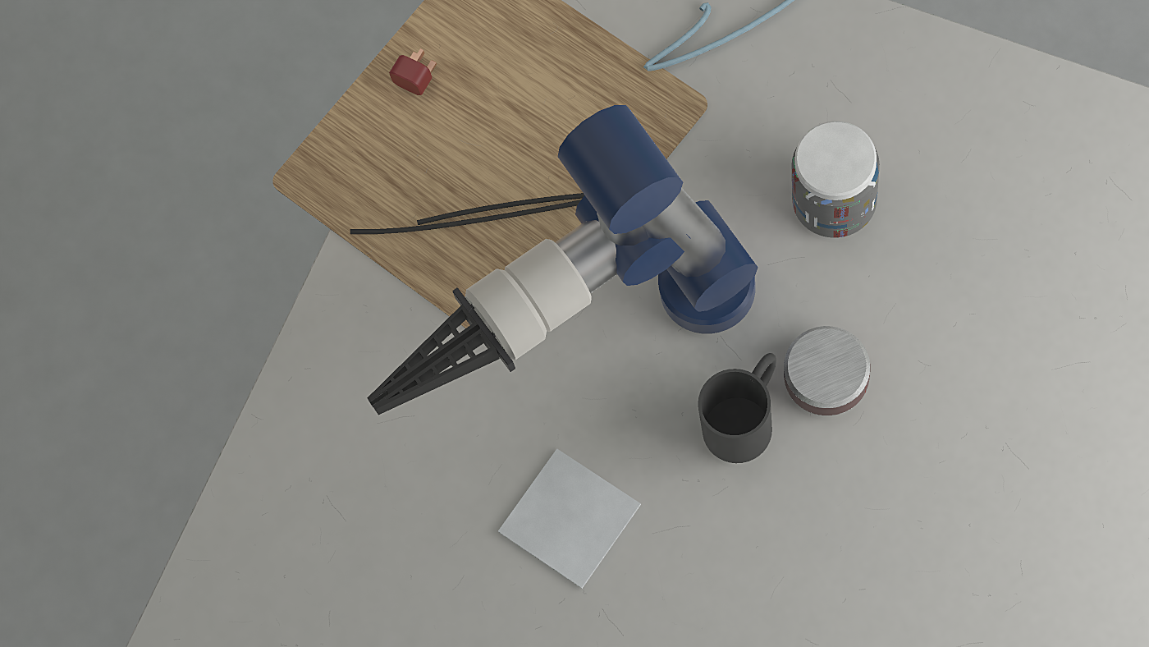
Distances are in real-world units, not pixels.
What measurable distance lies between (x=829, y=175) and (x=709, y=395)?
24.5 centimetres

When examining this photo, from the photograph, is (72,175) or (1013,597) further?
(72,175)

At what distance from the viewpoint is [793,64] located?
236.5 centimetres

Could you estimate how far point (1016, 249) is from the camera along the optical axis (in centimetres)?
227.5

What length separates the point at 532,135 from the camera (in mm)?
2365

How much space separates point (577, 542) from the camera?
7.274 feet

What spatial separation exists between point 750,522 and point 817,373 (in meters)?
0.161

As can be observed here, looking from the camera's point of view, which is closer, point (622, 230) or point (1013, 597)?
point (622, 230)

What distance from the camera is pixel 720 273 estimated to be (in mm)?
2154

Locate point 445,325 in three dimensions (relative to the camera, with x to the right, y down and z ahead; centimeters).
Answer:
(-11.7, 0.2, 203.4)

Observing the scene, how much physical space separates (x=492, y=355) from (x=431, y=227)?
0.343m

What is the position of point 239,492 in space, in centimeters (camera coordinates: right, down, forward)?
(-33.9, 17.0, 227.4)

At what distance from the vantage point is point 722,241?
7.075 feet

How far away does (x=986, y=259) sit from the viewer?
89.55 inches

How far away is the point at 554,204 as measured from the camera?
233.7 centimetres

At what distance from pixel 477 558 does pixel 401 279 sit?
0.307 m

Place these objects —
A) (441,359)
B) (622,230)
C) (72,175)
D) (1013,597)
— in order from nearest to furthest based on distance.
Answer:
(622,230), (441,359), (1013,597), (72,175)
